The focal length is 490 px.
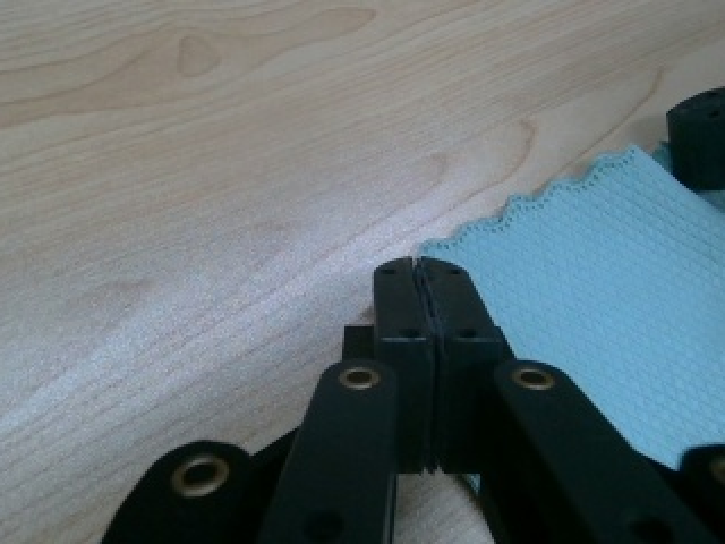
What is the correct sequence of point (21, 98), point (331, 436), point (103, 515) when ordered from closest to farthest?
point (331, 436)
point (103, 515)
point (21, 98)

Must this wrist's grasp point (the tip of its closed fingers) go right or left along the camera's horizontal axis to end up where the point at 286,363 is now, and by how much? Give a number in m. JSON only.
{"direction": "left", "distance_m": 0.027}

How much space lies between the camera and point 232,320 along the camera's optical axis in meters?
0.107

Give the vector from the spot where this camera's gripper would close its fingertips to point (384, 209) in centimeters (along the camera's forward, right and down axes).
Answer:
(1.3, -0.5, -2.4)

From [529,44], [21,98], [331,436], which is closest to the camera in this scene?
[331,436]

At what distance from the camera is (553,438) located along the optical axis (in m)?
0.058

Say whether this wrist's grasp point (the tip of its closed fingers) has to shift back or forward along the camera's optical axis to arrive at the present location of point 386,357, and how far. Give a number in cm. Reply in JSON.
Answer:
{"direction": "back", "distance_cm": 3.7}

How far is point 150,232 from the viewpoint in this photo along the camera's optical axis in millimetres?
112

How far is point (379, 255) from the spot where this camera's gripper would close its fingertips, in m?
0.015

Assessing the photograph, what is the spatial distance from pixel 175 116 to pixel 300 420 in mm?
83

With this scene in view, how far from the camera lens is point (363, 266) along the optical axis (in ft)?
0.388

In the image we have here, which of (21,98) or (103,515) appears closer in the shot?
(103,515)

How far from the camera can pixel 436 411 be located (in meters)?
0.079

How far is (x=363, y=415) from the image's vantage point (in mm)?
64

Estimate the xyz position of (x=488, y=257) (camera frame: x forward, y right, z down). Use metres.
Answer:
(0.107, 0.027, -0.003)

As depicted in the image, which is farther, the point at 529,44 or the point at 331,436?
the point at 529,44

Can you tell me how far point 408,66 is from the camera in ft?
0.490

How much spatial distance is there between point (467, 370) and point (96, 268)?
82 mm

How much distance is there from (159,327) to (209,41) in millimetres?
84

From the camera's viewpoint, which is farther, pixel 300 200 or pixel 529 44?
pixel 529 44

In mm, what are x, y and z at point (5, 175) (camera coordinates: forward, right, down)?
(112, -81, -22)

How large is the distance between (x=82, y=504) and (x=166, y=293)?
1.67 inches

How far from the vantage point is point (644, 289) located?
4.46 inches

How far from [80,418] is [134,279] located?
3.0cm

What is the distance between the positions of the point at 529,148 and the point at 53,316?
129 millimetres

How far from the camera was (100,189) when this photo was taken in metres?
0.114

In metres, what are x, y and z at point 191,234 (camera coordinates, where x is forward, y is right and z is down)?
(0.114, -0.040, -0.009)
